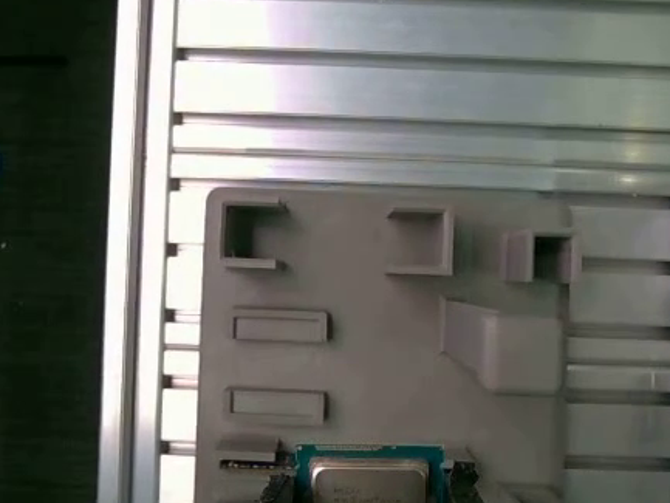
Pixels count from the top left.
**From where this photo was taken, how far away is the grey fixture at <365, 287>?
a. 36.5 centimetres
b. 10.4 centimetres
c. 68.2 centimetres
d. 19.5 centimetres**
a.

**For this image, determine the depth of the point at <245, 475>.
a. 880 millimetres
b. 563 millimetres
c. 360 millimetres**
c.

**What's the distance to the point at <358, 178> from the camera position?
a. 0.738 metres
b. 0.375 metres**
b.

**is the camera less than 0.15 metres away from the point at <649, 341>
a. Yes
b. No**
b.

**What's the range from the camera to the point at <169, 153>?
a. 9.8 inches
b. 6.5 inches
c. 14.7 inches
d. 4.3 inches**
c.

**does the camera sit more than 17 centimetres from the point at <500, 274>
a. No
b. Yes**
b.

